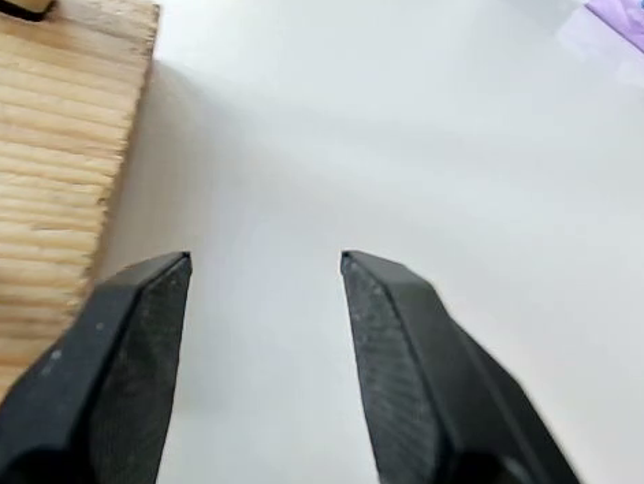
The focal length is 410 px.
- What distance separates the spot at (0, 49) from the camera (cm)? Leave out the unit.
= 11.3
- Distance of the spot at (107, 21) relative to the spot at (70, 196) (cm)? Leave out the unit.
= 7.6
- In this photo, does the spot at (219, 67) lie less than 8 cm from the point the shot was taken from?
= No
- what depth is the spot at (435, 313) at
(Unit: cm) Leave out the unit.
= 7.1
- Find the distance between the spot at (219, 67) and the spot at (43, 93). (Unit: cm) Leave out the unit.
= 8.5
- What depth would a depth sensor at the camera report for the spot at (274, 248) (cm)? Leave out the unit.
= 14.1
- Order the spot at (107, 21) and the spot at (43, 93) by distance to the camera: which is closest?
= spot at (43, 93)
